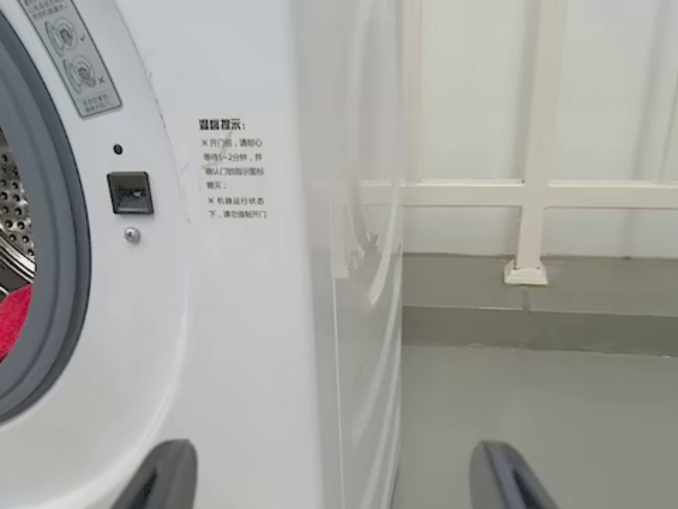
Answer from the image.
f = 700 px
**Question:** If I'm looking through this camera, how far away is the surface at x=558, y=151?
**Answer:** 134 cm.

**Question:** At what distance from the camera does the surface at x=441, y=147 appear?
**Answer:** 137 cm.

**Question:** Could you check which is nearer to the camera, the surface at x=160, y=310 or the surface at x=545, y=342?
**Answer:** The surface at x=160, y=310.

